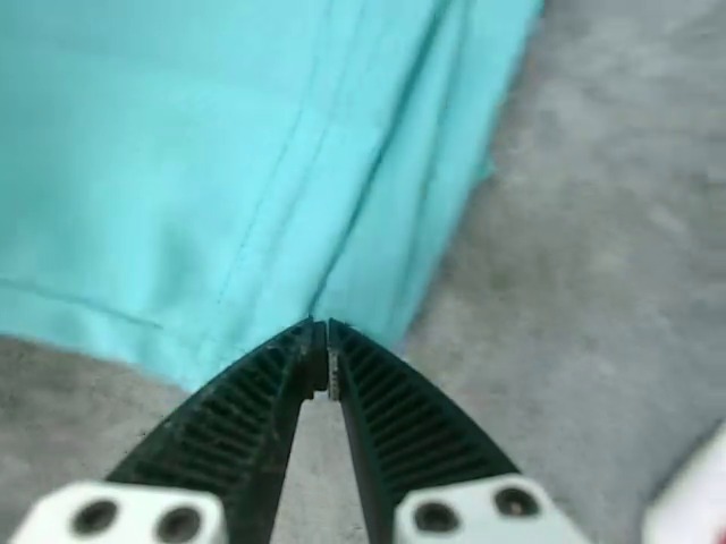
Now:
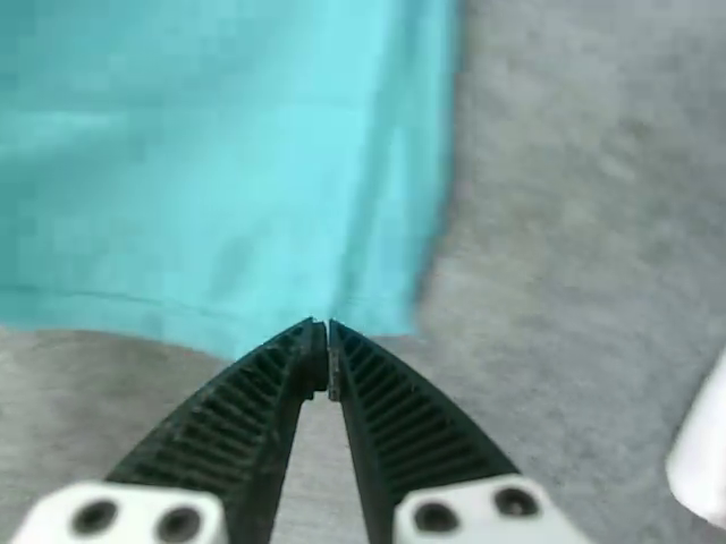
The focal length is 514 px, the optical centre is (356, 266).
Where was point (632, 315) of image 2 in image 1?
[640, 373]
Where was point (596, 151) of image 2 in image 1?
[647, 197]
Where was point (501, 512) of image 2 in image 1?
on the gripper
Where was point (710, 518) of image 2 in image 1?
out of view
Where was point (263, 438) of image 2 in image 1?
on the gripper
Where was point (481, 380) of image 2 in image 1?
hidden
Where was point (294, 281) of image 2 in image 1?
[269, 297]
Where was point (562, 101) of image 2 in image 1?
[623, 135]
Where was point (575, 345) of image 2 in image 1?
[573, 395]
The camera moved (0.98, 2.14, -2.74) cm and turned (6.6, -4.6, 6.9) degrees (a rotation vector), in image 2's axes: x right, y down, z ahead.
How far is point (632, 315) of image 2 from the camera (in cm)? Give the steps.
In image 1: (640, 373)
Lens distortion: small
Corrected for the turn = (640, 373) rotated by (-6.6, 4.6, -6.9) degrees = (721, 403)
Disparity in x = 721 - 632 = 89 px
Pixels from centre = 721 - 356 = 365 px
Depth = (focal length * move right - pixels from centre * move ahead) / disparity = (514 * 0.98 - 365 * (-2.74)) / 89 = (503.72 - (-1000.1)) / 89 = 1503.82 / 89 = 16.9 cm
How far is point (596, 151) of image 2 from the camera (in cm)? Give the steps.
In image 1: (647, 197)
Lens distortion: small
Corrected for the turn = (647, 197) rotated by (-6.6, 4.6, -6.9) degrees = (692, 216)
Disparity in x = 692 - 596 = 96 px
Pixels from centre = 692 - 356 = 336 px
Depth = (focal length * move right - pixels from centre * move ahead) / disparity = (514 * 0.98 - 336 * (-2.74)) / 96 = (503.72 - (-920.64)) / 96 = 1424.36 / 96 = 14.8 cm
